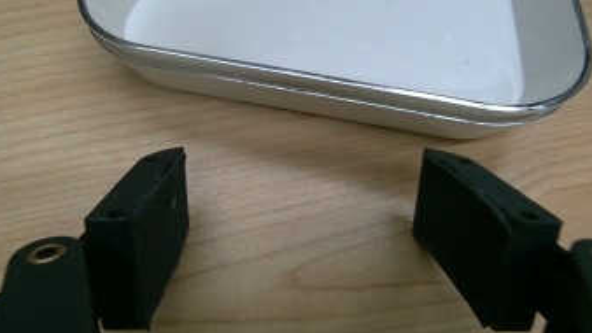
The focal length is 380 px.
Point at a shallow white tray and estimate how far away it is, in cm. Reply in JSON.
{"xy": [419, 35], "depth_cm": 14.4}
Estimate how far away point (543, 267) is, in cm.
6.5
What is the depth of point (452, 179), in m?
0.08
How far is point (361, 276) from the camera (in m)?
0.11
